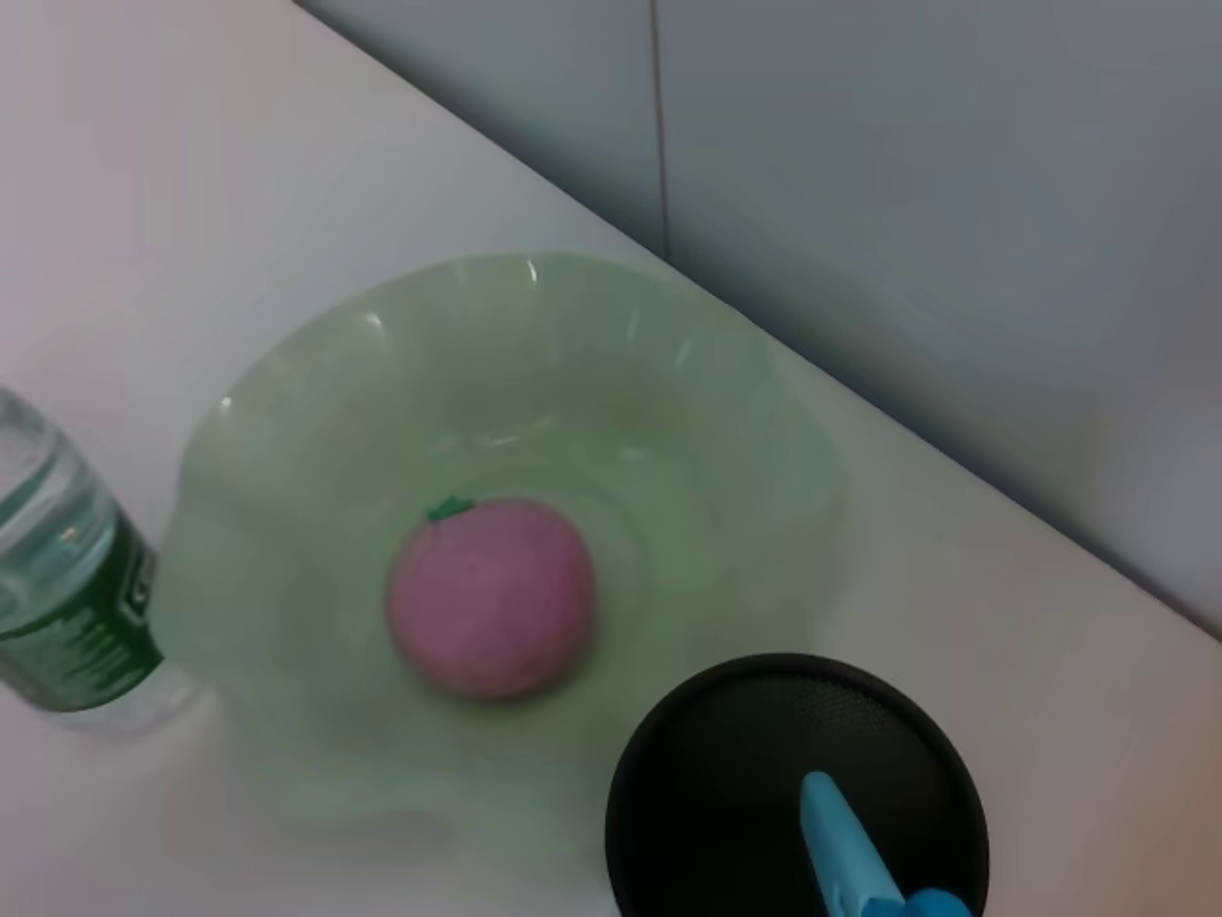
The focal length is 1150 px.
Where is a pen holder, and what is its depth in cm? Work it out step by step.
Position in the image: (737, 803)
Endpoints: (611, 785), (972, 785)
Size in the image = 972 − 611 = 361 px
Real size ≈ 7.9 cm
Distance = focal length × real size / size in the image = 1150 × 7.9 / 361 = 25.2 cm
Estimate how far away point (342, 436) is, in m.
0.415
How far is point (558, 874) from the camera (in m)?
0.350
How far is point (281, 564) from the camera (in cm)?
39.2
